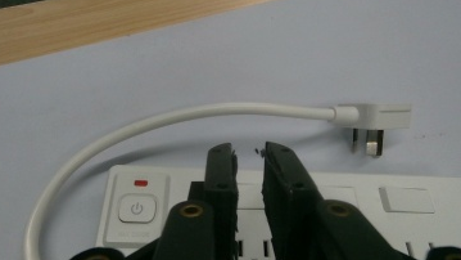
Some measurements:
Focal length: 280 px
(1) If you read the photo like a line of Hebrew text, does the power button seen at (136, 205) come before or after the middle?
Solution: After.
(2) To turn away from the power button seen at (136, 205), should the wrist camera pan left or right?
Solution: Right.
